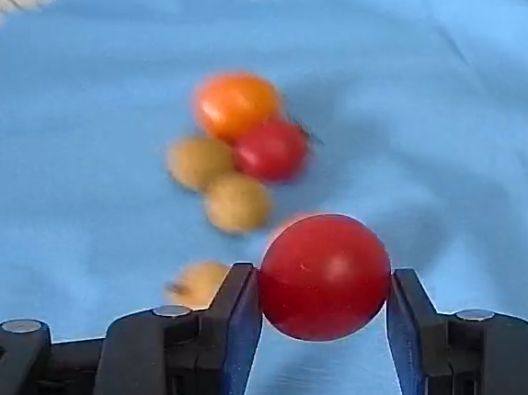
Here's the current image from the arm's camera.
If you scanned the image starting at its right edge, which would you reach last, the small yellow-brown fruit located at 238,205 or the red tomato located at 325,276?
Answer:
the small yellow-brown fruit
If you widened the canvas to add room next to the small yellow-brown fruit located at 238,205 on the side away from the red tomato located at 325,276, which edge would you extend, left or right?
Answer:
left
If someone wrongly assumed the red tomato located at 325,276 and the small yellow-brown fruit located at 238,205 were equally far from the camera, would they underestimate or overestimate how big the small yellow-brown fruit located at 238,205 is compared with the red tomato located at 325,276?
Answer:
underestimate
